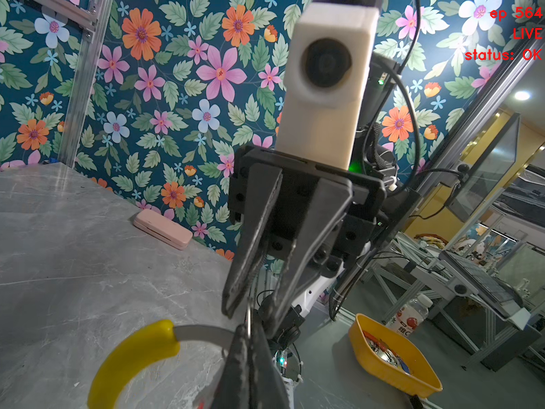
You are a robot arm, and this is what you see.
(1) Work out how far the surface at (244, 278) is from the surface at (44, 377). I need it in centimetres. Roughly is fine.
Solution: 39 centimetres.
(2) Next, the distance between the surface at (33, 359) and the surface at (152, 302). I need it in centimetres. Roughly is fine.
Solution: 19 centimetres.
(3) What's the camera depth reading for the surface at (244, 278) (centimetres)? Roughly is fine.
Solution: 12 centimetres.
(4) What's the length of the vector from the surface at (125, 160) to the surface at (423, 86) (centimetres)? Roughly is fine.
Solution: 91 centimetres.
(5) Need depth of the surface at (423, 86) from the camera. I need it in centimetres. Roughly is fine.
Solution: 64 centimetres.
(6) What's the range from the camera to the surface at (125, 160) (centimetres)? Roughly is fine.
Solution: 73 centimetres.
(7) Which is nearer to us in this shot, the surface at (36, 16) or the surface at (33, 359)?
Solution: The surface at (33, 359).
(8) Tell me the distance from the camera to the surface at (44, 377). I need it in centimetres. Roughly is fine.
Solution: 28 centimetres.
